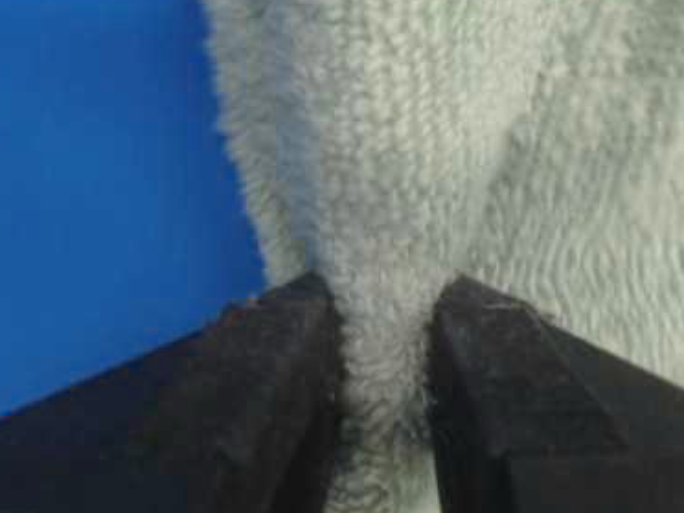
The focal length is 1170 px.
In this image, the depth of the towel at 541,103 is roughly 139 mm.
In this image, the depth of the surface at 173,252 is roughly 147 mm.
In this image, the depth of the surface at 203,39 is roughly 135 mm.
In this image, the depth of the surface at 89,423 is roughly 99 mm.
